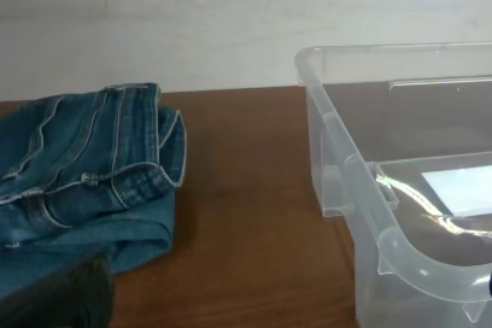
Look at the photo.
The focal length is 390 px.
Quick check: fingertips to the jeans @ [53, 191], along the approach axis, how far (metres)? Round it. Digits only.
0.17

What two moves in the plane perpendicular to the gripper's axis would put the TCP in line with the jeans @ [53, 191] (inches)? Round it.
left 7, down 4

